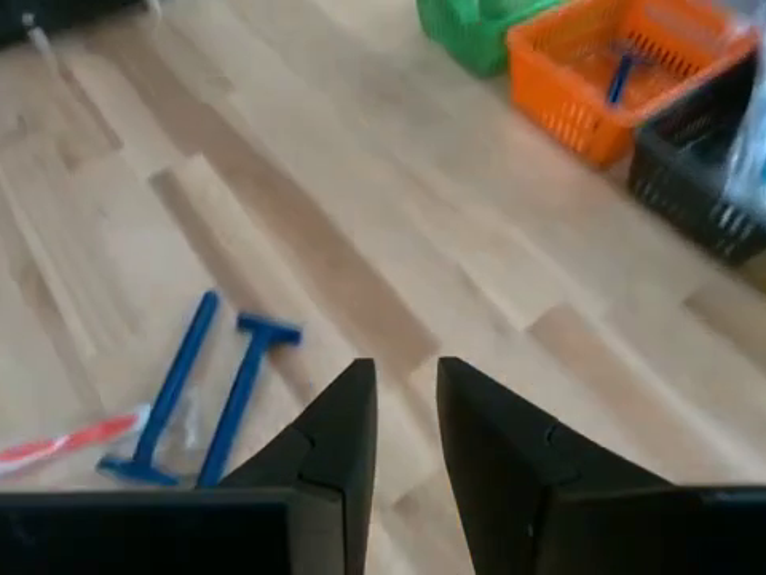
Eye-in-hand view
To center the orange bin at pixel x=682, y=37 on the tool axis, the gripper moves 23.8 cm right and 9.8 cm up.
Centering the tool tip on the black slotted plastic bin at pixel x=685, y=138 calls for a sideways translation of 22.2 cm right.
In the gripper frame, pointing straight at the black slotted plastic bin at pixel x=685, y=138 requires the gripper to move up.
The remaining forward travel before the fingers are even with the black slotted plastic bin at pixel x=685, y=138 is 29.1 cm.
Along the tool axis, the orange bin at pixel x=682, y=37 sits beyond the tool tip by 34.9 cm.
